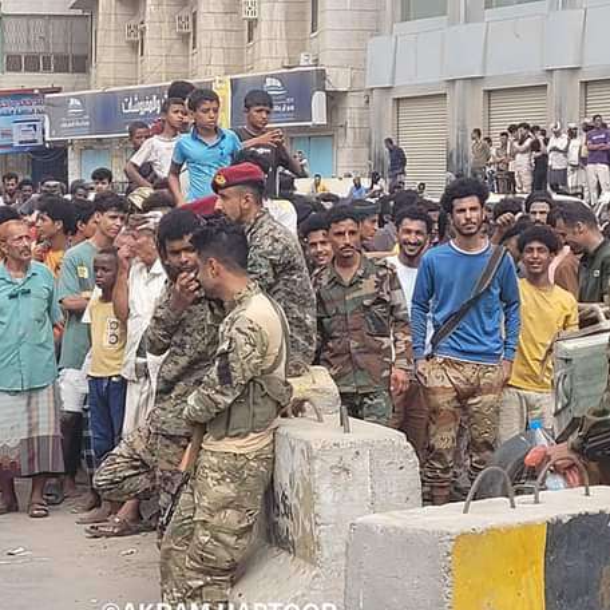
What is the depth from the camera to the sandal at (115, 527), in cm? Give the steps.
Opposite edges: (86, 535), (154, 527)
True size across the line of sight ≈ 37.3 cm
Size in the image = √((154 - 86)² + (535 - 527)²) = 68 px
Focal length ≈ 1800 px
Depth = focal length × true size / size in the image = 1800 × 37.3 / 68 = 987.4 cm
